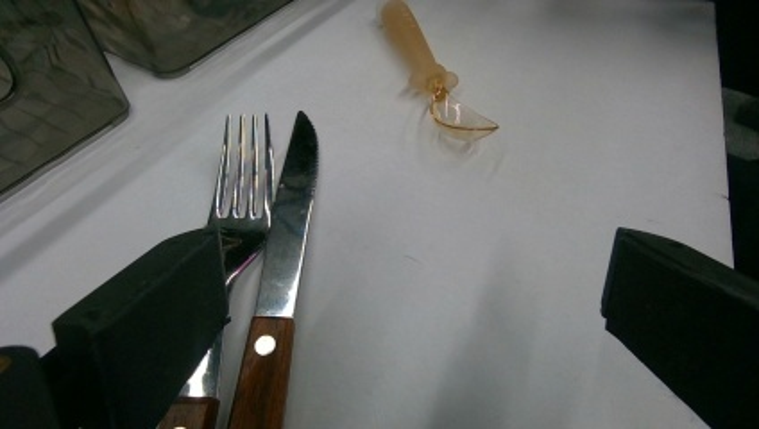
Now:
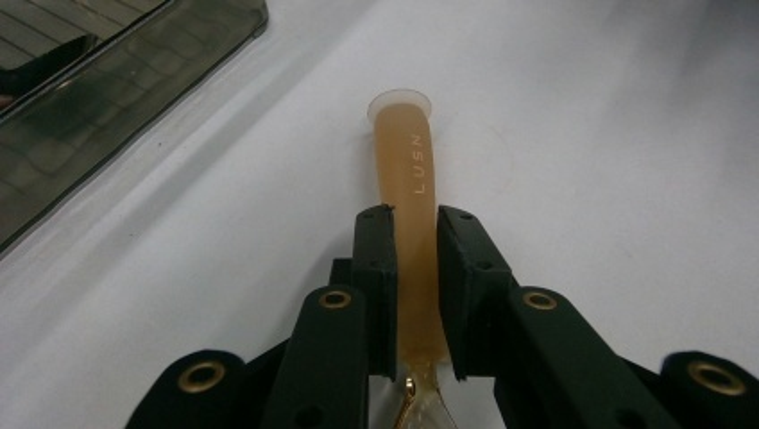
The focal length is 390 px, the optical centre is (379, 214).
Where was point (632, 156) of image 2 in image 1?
[529, 40]
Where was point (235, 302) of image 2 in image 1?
[331, 79]
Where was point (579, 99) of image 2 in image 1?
[500, 19]
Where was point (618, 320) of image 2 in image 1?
[522, 91]
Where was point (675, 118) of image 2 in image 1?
[551, 28]
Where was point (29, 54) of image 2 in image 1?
out of view
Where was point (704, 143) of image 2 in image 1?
[565, 37]
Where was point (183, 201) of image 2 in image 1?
[294, 46]
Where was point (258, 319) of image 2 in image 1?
[344, 85]
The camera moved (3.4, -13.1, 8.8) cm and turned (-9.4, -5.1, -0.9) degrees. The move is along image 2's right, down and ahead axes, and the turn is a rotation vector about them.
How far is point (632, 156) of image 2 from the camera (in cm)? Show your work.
Match in image 1: (529, 40)
Lens distortion: small
With the camera's turn undone = (529, 40) rotated by (9.4, 5.1, 0.9) degrees = (591, -50)
Parallax in y = -50 − 156 = -206 px
Pixels from centre = -50 − 214 = -264 px
Depth = (focal length × move down − pixels from centre × move ahead) / parallax = (390 × (-13.1) − (-264) × 8.8) / (-206) = (-5109 − (-2323.2)) / (-206) = -2785.8 / (-206) = 13.5 cm
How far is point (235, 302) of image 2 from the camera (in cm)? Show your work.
Match in image 1: (331, 79)
Lens distortion: small
With the camera's turn undone = (331, 79) rotated by (9.4, 5.1, 0.9) degrees = (367, 3)
Parallax in y = 3 − 302 = -299 px
Pixels from centre = 3 − 214 = -211 px
Depth = (focal length × move down − pixels from centre × move ahead) / parallax = (390 × (-13.1) − (-211) × 8.8) / (-299) = (-5109 − (-1856.8)) / (-299) = -3252.2 / (-299) = 10.9 cm
